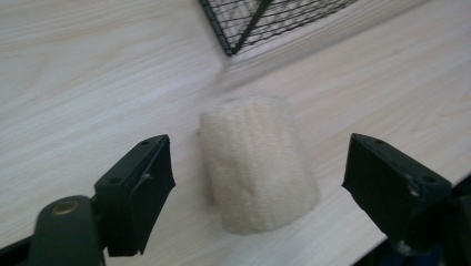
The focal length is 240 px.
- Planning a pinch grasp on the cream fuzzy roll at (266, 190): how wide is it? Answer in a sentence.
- The true width of the cream fuzzy roll at (266, 190) is 0.057 m.
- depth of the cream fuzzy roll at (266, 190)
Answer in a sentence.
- The cream fuzzy roll at (266, 190) is at a depth of 0.132 m.
